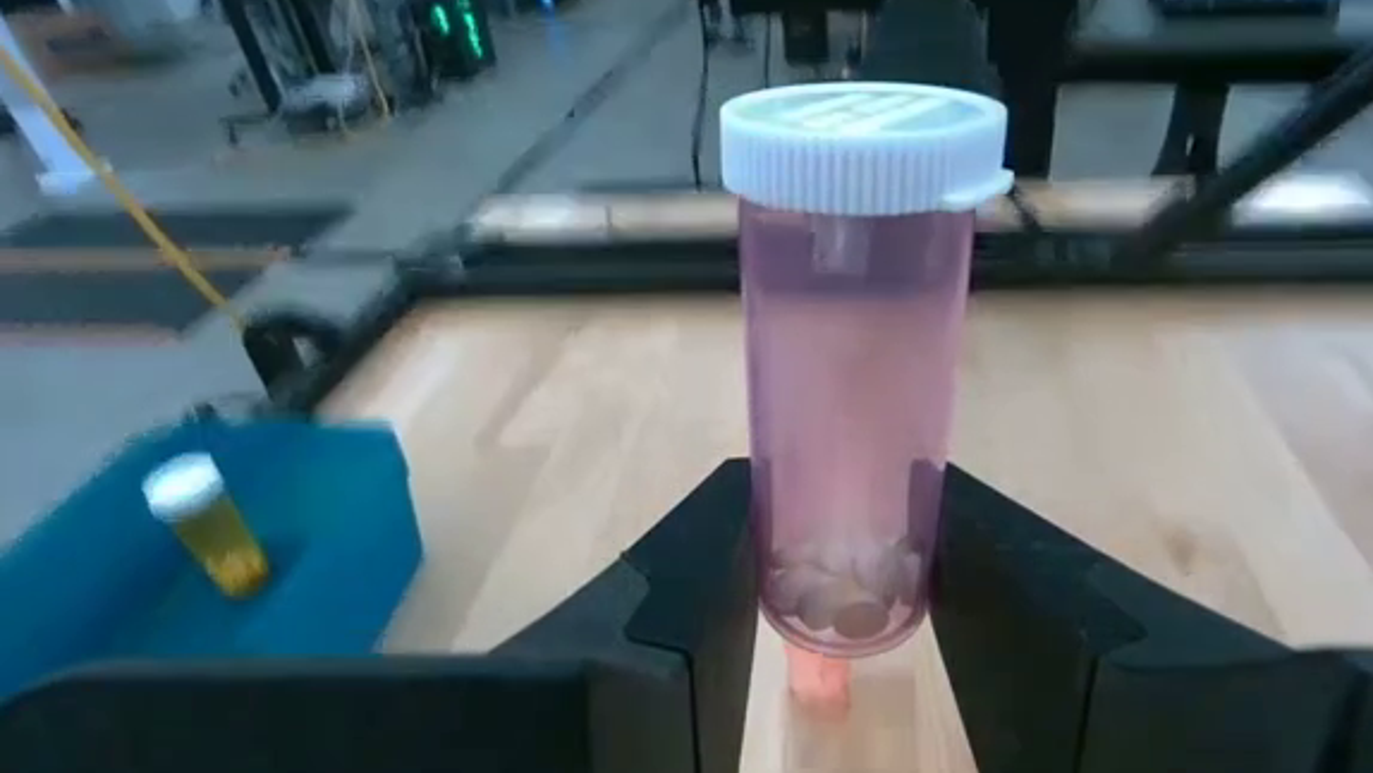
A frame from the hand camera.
Q: Suppose both were swapped for identical balls at the same spots. Which ball would appear larger, the slim pink-tinted bottle at pixel 864,173 or the small bottle at pixel 194,508?
A: the slim pink-tinted bottle
Q: In the camera image, the slim pink-tinted bottle at pixel 864,173 is absent from which side of the small bottle at pixel 194,508: right or left?
A: left
Q: Reading the photo as a north-up map, which of the slim pink-tinted bottle at pixel 864,173 or the small bottle at pixel 194,508 would you reach first when walking in from its northern edge?
A: the slim pink-tinted bottle
Q: Taking image rows numbered from the bottom, is the row of the small bottle at pixel 194,508 minus the row of the slim pink-tinted bottle at pixel 864,173 negative or positive?
A: negative
Q: If the small bottle at pixel 194,508 is towed to the right on screen, is it being pulled toward the slim pink-tinted bottle at pixel 864,173?
A: yes
